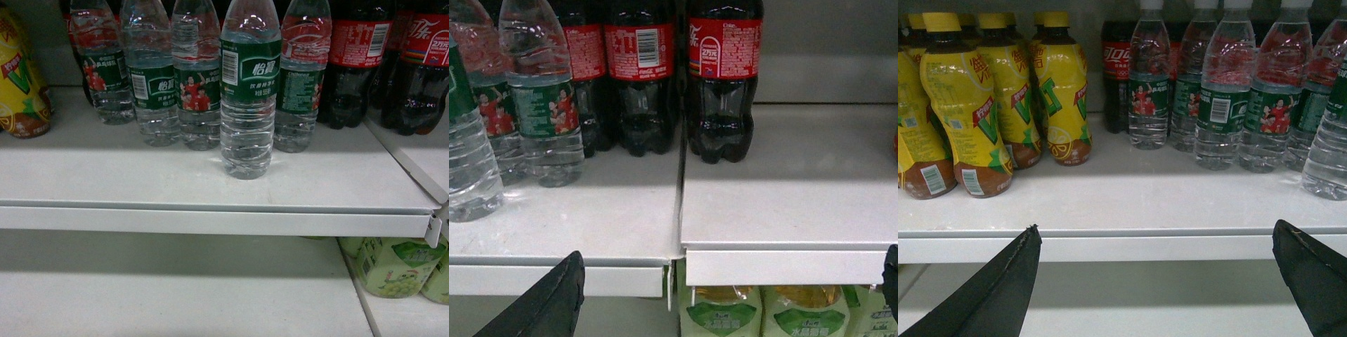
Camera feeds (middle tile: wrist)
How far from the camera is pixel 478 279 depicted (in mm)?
319

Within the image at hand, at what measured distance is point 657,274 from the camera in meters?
0.310

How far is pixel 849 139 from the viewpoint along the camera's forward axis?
0.484 meters

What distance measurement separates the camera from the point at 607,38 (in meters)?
0.411

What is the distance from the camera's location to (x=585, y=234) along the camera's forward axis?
1.117 feet

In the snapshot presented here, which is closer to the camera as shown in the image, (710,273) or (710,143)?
(710,273)

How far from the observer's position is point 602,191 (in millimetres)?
404

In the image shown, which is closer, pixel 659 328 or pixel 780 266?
pixel 780 266

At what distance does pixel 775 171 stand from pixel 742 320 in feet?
0.579

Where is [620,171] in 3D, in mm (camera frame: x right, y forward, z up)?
(-63, 442, -4)

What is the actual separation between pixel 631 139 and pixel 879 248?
30.1cm

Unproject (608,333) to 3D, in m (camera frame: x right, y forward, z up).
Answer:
(-0.096, 0.537, -0.246)

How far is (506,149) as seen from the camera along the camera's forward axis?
0.399 m

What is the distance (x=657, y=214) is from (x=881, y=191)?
0.781 ft

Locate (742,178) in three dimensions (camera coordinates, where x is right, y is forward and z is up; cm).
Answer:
(7.8, 40.4, -1.1)

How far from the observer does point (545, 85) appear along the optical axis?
0.358m

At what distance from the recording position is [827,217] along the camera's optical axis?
33.2cm

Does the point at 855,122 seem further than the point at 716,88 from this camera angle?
Yes

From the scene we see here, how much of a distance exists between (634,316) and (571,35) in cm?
41.0

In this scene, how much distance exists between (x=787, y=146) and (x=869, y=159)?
0.334ft

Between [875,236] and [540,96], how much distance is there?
33.8 centimetres
